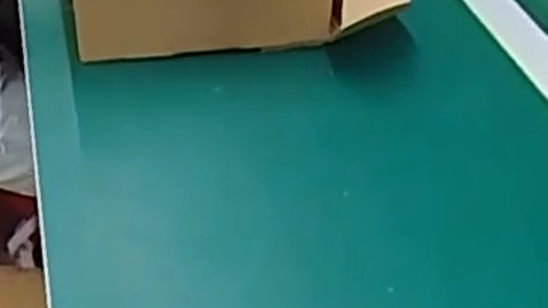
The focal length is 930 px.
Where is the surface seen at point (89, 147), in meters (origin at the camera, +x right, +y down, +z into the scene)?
(-0.118, -0.004, 0.591)

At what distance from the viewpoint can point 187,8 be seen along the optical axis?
63.7cm

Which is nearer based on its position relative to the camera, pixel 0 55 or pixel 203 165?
pixel 203 165

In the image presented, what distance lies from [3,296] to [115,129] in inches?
16.28

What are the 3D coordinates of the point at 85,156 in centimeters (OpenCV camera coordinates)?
(-11.9, 0.2, 58.3)

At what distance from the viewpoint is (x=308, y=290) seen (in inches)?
19.80

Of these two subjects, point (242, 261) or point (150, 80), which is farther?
point (150, 80)

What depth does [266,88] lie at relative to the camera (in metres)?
0.636

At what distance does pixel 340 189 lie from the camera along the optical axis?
55.3 cm

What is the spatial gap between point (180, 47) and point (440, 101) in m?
0.184

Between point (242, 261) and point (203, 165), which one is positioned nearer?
point (242, 261)

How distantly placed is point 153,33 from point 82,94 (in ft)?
0.214

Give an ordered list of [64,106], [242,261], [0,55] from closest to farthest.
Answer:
[242,261]
[64,106]
[0,55]

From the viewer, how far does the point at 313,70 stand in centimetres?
66.1

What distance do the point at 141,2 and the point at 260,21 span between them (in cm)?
8.6

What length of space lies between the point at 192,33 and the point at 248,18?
4.1 cm

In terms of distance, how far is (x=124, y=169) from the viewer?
56.4 centimetres

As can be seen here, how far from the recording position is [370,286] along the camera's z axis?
0.510 meters

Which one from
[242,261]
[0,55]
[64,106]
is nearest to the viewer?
[242,261]

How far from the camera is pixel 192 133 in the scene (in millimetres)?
592

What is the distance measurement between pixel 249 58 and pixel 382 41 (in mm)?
105

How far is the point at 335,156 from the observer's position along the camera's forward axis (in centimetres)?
57.2

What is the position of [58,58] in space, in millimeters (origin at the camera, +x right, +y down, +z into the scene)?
(-156, -69, 663)
